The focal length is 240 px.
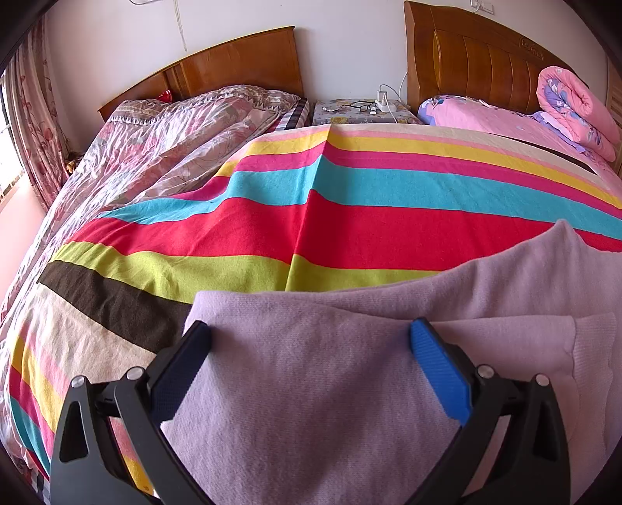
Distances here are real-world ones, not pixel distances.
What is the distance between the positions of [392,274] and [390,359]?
6.9cm

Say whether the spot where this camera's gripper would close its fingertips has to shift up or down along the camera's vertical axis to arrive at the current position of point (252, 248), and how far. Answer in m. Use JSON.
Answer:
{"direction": "up", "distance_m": 0.040}

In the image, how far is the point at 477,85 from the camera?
2.678 feet

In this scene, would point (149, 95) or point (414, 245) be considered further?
point (149, 95)

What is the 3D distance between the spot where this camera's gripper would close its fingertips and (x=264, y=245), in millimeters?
70

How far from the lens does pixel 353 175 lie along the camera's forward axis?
23.2 centimetres

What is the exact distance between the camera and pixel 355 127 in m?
0.316

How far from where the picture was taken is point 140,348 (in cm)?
13.1

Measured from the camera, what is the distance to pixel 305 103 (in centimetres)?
108.9

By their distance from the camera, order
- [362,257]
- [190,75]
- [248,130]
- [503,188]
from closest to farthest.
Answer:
[362,257] → [503,188] → [248,130] → [190,75]

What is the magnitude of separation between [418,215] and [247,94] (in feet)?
3.854

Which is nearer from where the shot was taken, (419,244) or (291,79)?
(419,244)

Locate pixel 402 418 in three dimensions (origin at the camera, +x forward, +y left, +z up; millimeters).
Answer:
(82, -41, -72)

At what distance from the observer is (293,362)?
0.313 feet

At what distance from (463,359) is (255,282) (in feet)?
0.419

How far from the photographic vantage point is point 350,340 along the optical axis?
101mm

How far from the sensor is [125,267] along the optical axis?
0.184 metres

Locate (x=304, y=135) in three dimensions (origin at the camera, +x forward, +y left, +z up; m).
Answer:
(0.309, 0.009, 0.169)

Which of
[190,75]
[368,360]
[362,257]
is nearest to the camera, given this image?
[368,360]

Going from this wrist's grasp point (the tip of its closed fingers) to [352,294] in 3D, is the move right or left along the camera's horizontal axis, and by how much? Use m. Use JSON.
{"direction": "right", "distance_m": 0.022}

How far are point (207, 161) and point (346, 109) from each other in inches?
29.16

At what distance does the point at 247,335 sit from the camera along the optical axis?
105 mm

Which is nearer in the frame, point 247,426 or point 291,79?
point 247,426

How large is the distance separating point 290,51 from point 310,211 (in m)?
1.300

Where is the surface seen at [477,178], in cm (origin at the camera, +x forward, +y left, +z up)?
(21.2, -18.8, 8.7)

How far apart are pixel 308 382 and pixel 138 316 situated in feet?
0.471

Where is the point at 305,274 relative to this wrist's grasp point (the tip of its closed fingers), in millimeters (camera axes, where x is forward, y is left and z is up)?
(24, 3, 23)
